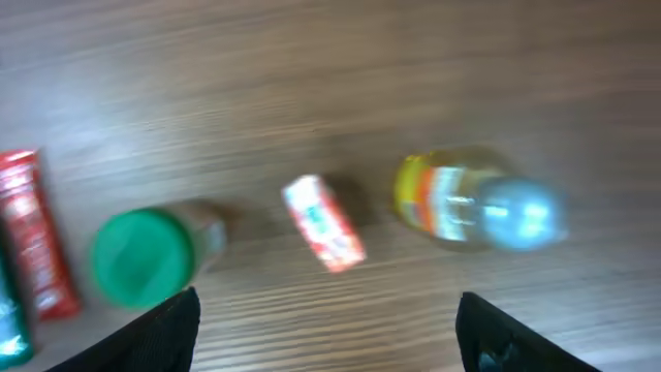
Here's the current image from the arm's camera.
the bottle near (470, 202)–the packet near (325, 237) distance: 0.119 m
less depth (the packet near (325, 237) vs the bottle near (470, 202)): The bottle
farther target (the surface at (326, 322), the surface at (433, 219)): The surface at (326, 322)
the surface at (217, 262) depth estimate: 0.300 m
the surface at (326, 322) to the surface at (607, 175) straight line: 0.282 m
